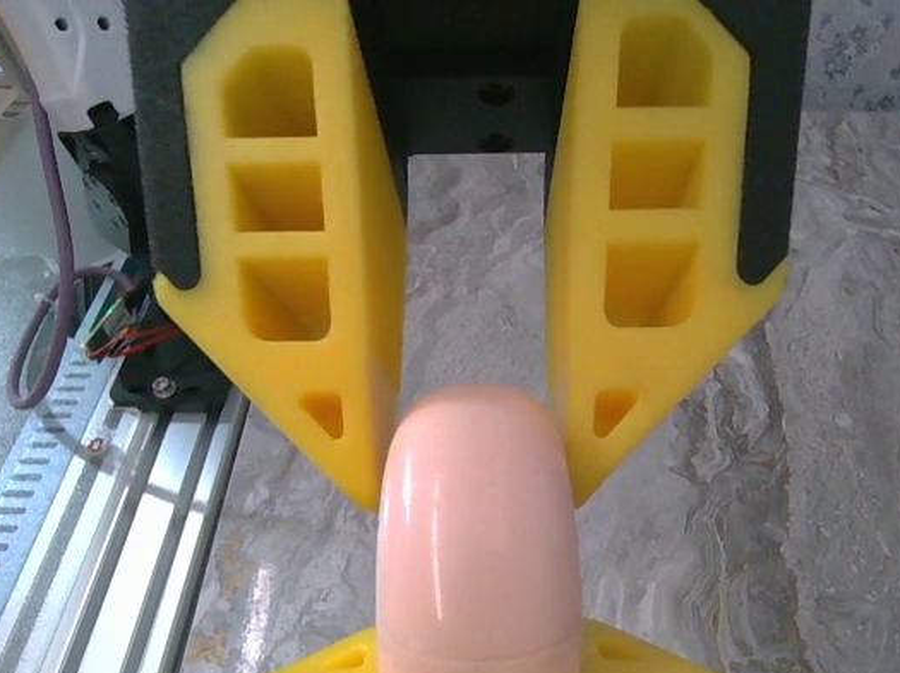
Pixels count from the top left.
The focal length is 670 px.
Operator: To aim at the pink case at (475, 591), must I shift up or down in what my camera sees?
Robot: up
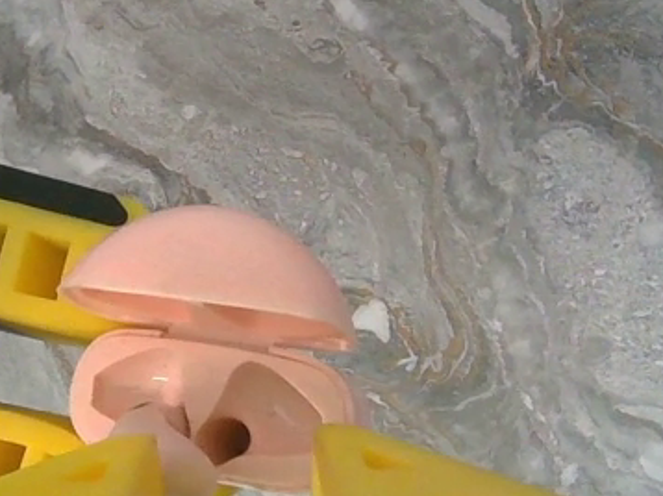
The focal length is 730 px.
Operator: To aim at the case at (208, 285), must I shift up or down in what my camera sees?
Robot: up
